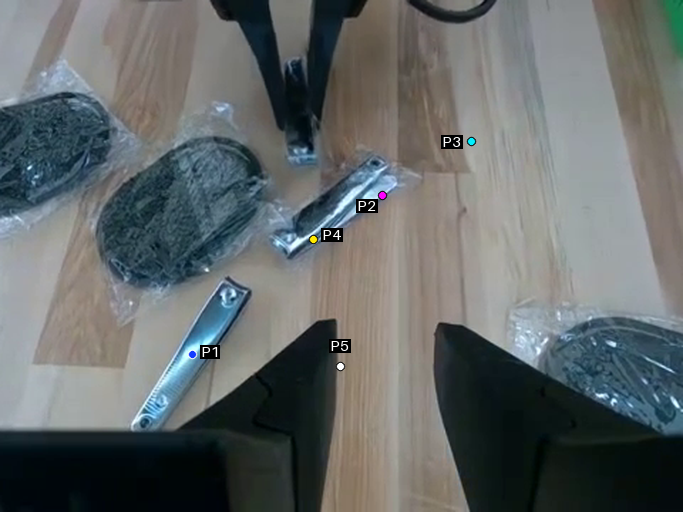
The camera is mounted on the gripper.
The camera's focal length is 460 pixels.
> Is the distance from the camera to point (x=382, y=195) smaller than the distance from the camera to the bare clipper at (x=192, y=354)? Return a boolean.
false
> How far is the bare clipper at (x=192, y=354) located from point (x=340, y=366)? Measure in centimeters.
about 6.9 centimeters
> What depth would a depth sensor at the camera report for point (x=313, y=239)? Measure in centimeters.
about 24.2 centimeters
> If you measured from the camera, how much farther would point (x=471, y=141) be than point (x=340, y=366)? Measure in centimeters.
about 4.8 centimeters
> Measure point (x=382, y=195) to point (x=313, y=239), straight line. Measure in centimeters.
about 4.5 centimeters
